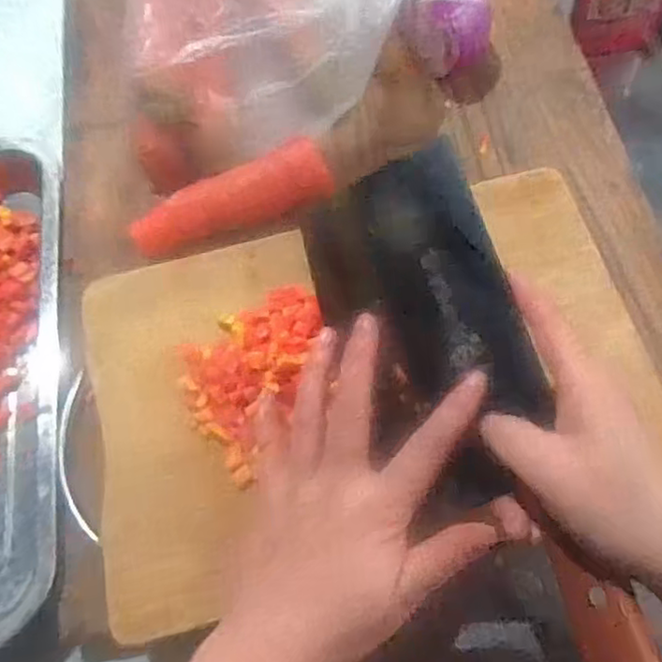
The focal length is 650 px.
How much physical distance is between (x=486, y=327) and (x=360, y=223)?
0.296ft

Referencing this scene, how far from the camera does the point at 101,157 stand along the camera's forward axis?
482 millimetres

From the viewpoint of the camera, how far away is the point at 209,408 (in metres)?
0.364

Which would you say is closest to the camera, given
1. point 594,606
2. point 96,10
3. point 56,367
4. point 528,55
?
point 594,606

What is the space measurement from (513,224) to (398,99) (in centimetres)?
13.9

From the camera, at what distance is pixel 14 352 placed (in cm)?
44.6

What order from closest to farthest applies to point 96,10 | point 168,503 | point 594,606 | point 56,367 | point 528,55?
point 594,606
point 168,503
point 56,367
point 528,55
point 96,10

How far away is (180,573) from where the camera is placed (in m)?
0.335

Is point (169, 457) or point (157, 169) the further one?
point (157, 169)

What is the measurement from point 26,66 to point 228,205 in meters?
0.285

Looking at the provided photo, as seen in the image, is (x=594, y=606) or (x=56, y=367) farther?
(x=56, y=367)

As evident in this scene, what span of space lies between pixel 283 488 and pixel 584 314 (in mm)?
198

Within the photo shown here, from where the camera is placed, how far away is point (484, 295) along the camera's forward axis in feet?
1.008

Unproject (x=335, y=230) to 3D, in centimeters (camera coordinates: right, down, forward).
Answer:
(0.4, -5.3, 35.2)

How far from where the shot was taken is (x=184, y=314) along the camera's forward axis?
394 mm

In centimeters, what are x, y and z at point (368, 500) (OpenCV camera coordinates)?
(1.8, 7.6, 29.0)

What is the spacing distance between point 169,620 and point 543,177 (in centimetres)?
33.2

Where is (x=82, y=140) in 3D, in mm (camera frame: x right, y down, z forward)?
(-175, -135, 489)

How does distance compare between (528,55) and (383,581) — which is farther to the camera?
(528,55)

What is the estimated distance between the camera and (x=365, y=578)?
11.06 inches

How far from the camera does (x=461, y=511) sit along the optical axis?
299 mm

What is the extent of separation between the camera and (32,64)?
1.878ft

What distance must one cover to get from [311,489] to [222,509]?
0.069 metres
